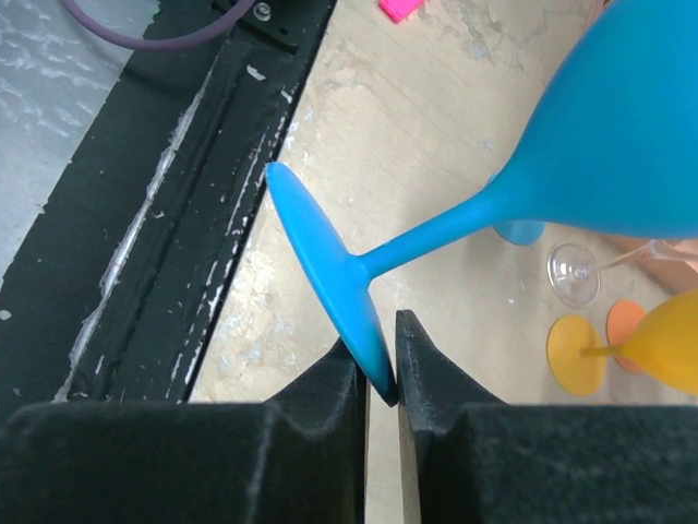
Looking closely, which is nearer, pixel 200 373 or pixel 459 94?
pixel 200 373

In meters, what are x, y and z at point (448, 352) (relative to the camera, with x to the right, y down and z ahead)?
(0.081, 0.073, 0.375)

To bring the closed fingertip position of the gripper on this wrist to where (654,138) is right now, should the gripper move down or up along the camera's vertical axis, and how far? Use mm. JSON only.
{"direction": "up", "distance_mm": 46}

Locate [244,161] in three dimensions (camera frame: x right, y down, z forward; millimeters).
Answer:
(-74, -72, 349)

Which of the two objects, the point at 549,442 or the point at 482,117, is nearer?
the point at 549,442

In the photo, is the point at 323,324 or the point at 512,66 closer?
the point at 323,324

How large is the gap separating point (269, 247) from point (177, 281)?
6.7 cm

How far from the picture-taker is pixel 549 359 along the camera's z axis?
411 millimetres

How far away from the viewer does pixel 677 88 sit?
96mm

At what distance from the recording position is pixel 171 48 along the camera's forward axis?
0.311 m

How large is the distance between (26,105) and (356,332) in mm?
295

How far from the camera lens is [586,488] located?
0.029 m

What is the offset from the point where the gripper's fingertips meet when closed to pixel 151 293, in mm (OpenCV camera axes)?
(-132, 2, 152)

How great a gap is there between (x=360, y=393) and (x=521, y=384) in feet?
1.091

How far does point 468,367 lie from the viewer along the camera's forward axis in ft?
1.241

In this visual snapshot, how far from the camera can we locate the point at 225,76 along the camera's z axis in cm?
35.8

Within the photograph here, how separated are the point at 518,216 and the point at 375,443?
24.9cm

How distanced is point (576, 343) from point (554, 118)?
368 millimetres

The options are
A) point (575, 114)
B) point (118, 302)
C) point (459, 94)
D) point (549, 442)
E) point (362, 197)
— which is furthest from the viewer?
point (459, 94)

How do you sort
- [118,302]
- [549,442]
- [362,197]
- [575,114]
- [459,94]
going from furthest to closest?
[459,94]
[362,197]
[118,302]
[575,114]
[549,442]

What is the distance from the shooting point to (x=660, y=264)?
1.589ft

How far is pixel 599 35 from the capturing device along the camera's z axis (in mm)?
110

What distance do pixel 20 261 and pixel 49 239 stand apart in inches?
0.73

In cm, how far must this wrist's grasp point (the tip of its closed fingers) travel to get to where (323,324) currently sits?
19.7

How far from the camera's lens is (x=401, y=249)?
0.139m

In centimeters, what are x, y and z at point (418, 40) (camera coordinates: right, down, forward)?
(6.7, -21.3, 45.4)

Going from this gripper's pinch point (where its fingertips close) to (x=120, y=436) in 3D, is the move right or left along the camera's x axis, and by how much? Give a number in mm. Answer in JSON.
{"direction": "left", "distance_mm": 27}
